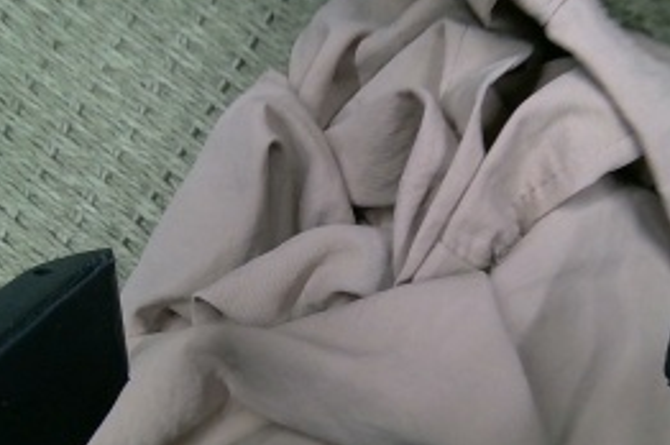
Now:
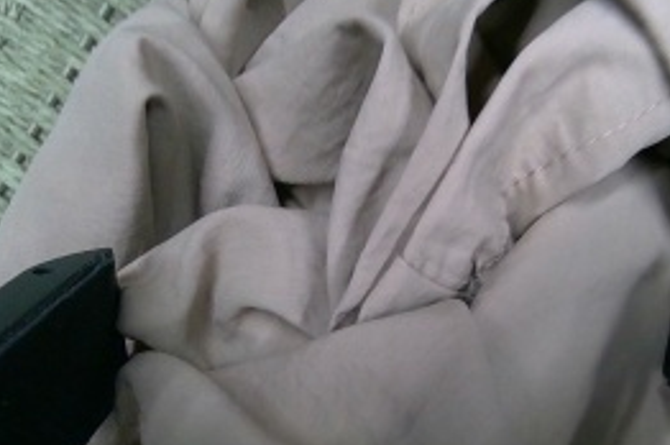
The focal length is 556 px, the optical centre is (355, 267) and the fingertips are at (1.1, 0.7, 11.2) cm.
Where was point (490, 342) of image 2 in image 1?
[502, 299]
